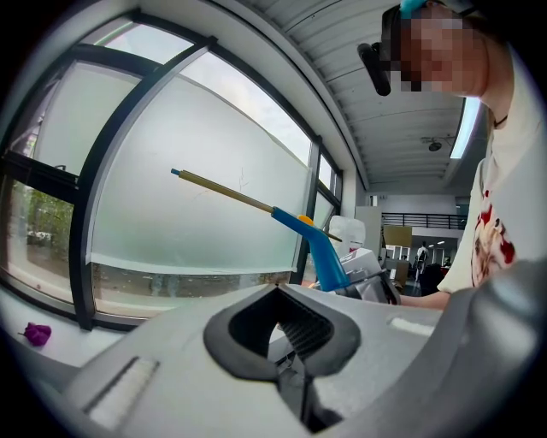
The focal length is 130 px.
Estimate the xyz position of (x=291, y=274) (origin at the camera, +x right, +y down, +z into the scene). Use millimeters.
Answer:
(188, 578, 1310)

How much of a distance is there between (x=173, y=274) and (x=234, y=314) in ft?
2.735

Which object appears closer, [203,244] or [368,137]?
[203,244]

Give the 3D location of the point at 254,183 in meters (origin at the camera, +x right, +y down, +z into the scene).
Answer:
(-0.149, -0.274, 0.931)

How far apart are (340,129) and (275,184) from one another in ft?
4.087

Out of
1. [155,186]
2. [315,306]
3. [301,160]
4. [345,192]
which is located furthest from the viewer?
[345,192]

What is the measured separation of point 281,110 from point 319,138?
26.24 inches

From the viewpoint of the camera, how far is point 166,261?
22.65 inches

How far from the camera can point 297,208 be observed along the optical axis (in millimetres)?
1305

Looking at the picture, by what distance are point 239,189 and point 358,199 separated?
202.5cm

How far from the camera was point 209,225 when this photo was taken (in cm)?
74.1

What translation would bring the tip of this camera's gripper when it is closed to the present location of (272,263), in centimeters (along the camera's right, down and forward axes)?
(-2.7, 34.4, 102.5)

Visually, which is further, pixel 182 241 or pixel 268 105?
pixel 268 105

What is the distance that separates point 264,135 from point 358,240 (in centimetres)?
105.8

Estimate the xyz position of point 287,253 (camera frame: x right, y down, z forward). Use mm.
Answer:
(134, 337, 1267)

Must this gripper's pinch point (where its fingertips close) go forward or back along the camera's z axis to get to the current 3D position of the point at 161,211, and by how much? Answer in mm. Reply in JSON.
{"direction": "forward", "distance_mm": 441}

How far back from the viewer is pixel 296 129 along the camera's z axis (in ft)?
4.241

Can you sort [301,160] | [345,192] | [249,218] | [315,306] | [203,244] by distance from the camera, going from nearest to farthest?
[315,306] < [203,244] < [249,218] < [301,160] < [345,192]

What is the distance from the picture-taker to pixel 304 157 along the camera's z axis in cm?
139.2

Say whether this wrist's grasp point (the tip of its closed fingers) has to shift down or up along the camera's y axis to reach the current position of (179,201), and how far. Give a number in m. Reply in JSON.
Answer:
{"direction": "up", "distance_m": 0.157}

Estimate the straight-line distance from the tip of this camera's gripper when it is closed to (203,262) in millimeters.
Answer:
793

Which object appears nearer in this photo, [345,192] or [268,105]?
[268,105]

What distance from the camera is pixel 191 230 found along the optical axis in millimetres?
666

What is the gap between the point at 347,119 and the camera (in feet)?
4.419

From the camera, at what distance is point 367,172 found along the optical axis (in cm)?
220.6

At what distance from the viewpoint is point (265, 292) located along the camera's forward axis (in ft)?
0.293

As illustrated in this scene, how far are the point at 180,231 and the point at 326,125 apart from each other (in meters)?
1.843
